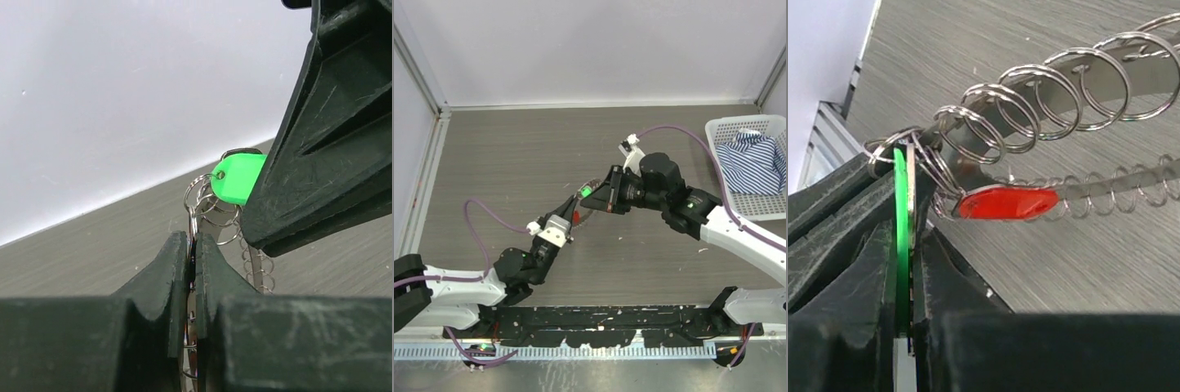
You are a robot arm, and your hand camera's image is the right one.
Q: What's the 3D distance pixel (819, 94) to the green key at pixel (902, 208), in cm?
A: That's roughly 65.7 cm.
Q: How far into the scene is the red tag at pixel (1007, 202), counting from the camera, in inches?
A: The camera is 7.3 in from the red tag at pixel (1007, 202).
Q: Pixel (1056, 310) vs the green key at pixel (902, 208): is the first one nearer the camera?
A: no
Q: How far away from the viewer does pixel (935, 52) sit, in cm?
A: Somewhere near 52.1 cm.
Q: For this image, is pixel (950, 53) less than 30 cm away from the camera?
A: no
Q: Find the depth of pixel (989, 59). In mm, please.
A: It's 461 mm away.
